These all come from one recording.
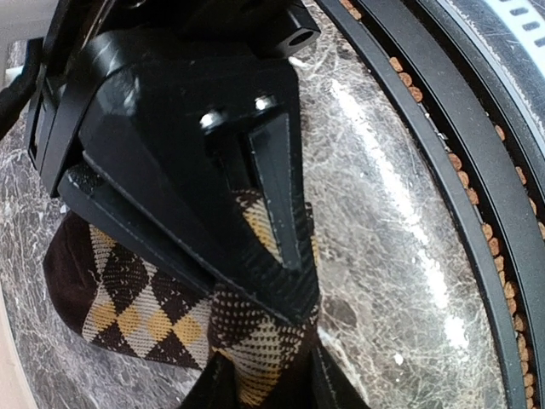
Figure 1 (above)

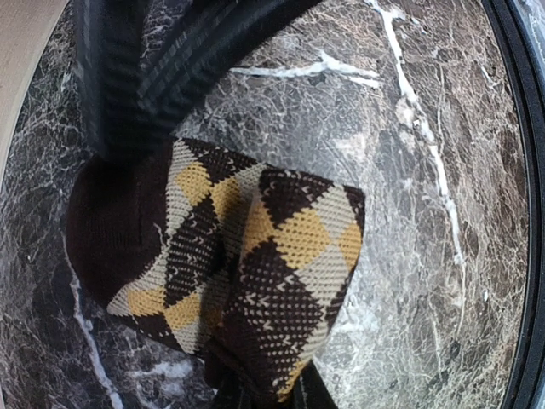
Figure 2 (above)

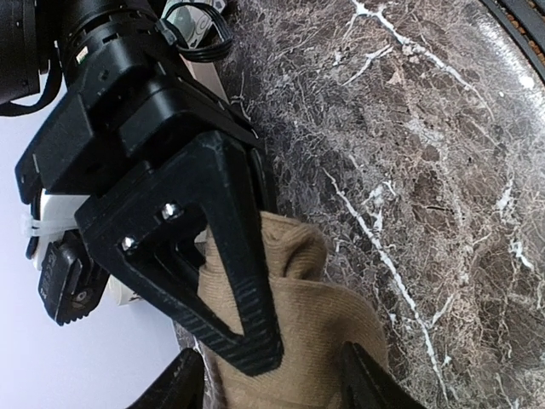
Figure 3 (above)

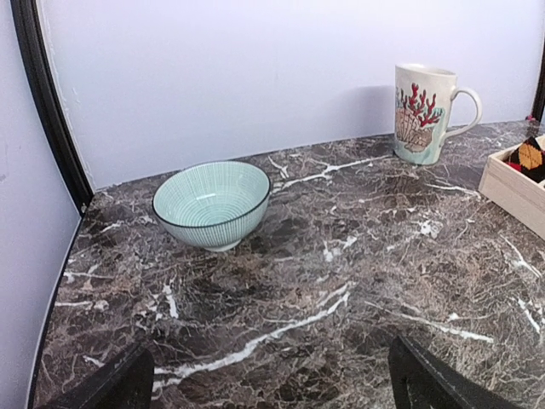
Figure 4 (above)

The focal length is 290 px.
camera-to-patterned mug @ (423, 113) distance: 14 in
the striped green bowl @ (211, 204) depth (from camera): 12 in
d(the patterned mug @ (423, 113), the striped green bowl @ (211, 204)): 12 in
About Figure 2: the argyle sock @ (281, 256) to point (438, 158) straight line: 4 in
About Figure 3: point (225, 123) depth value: 4 in
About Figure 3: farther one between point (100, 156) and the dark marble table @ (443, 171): The dark marble table @ (443, 171)
